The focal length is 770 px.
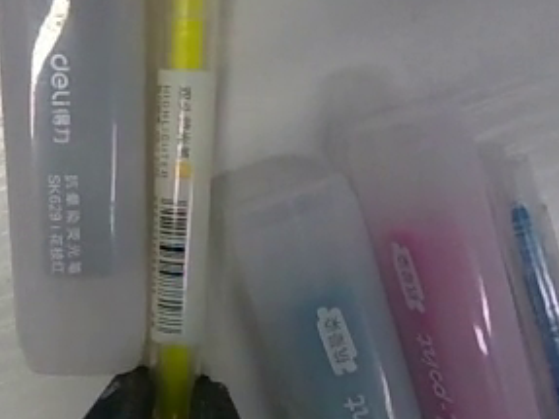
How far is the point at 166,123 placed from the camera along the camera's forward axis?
0.13m

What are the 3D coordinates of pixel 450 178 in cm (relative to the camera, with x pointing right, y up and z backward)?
(3.1, 0.5, -14.6)

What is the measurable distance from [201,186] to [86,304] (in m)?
0.03

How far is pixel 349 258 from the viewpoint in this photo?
137mm

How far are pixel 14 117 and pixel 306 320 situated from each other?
6.0 cm

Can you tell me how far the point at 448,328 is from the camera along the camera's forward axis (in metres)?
0.14

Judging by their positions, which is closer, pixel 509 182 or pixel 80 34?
pixel 80 34

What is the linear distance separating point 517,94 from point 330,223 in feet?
0.14

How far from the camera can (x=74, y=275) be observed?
131 mm

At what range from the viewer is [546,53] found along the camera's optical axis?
14.6 cm

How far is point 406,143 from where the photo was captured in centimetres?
14.5

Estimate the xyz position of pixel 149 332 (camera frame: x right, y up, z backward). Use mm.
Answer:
(-25, -23, -141)

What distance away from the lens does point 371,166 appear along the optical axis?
5.70 inches

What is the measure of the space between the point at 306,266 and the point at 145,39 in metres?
0.05

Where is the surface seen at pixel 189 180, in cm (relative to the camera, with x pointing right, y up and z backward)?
(-1.6, 0.5, -13.5)

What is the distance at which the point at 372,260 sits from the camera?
0.457ft

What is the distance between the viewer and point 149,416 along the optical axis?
127 millimetres

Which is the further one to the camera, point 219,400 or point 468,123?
point 468,123
